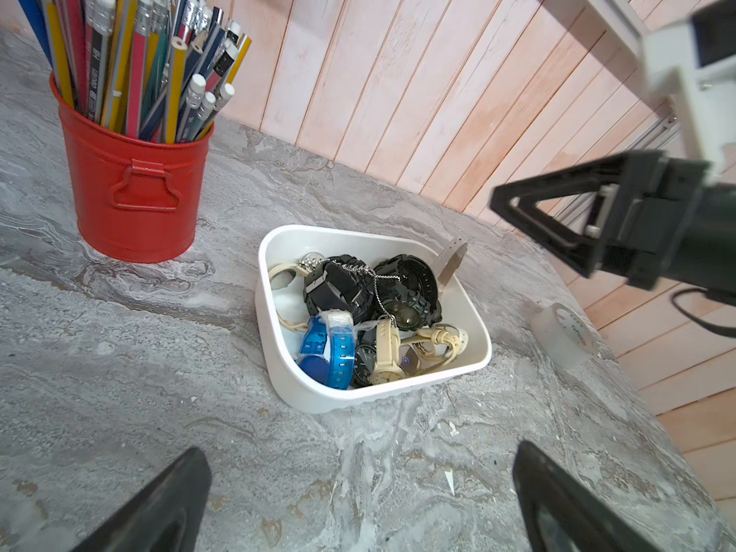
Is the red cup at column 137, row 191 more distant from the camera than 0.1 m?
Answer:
Yes
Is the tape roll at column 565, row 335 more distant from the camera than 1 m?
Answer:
No
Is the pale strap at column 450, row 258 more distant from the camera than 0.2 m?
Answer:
Yes
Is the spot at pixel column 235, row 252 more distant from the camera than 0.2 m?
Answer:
Yes
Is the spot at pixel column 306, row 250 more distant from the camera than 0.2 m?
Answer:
Yes
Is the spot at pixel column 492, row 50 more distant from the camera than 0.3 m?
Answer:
Yes
